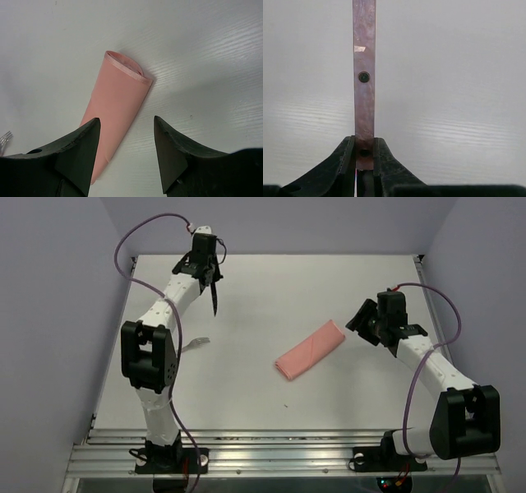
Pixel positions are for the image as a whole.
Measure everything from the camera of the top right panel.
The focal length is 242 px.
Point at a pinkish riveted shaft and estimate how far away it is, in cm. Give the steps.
Pixel: (365, 57)
Edges: (354, 66), (374, 66)
Size in the image = 374 − 354 = 20 px
Physical size ≈ 1.1 cm
Distance = focal length × physical size ÷ size in the image = 242 × 1.1 ÷ 20 = 13.3 cm
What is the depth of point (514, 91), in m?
0.305
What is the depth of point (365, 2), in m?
0.116
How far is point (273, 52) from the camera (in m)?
0.288
